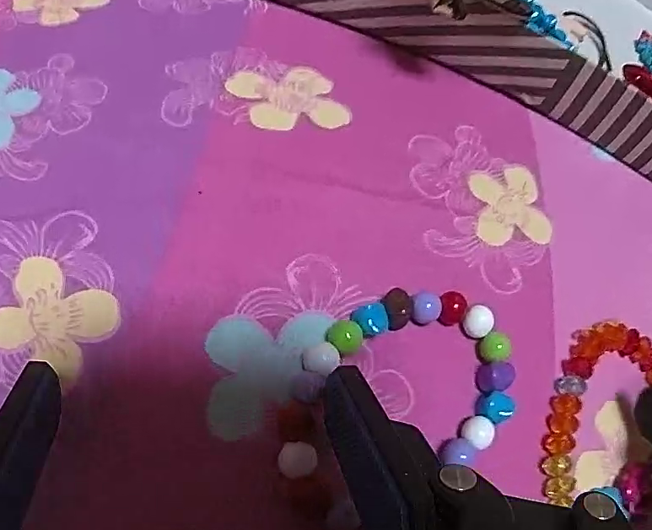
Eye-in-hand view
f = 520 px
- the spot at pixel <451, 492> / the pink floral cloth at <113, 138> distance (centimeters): 14.5
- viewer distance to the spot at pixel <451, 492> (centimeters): 7.9
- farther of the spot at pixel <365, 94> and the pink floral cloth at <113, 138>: spot at pixel <365, 94>
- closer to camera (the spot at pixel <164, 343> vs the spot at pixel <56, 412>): spot at pixel <56, 412>
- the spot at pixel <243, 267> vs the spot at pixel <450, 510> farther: spot at pixel <243, 267>
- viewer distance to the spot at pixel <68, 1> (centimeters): 19.0
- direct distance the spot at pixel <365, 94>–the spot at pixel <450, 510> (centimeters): 15.7
